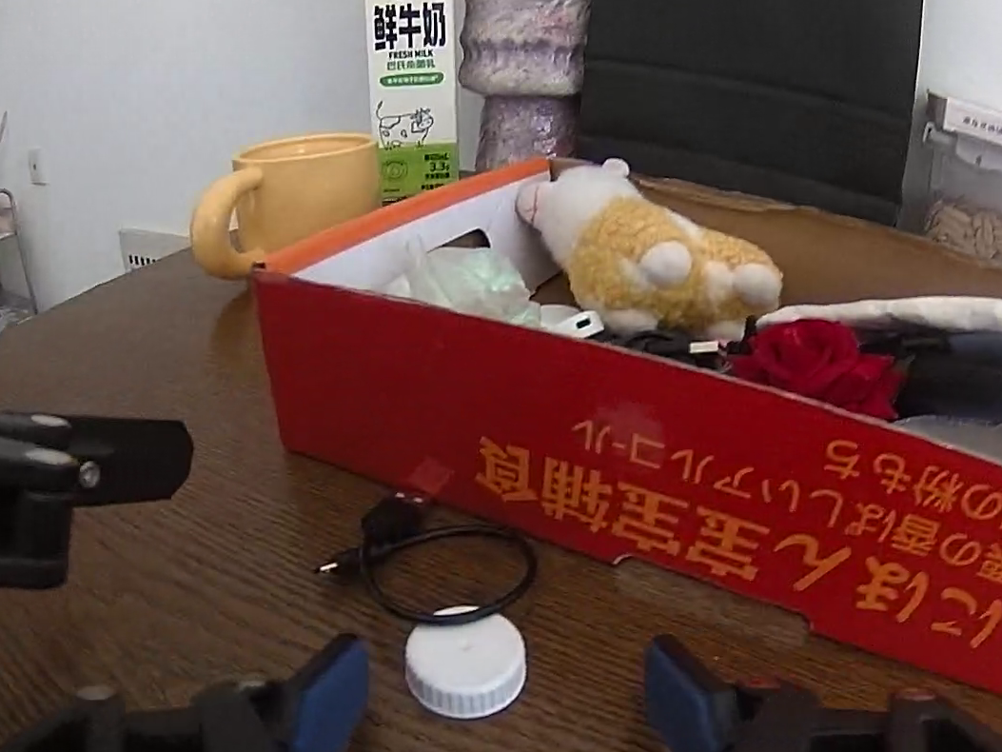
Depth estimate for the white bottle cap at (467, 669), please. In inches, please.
6.5 inches
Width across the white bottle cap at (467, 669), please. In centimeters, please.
2.9 centimeters
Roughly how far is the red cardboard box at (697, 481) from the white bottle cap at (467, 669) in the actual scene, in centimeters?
7.3 centimeters
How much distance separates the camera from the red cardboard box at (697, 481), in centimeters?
17.2 centimeters
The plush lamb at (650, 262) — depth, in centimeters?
27.8 centimeters
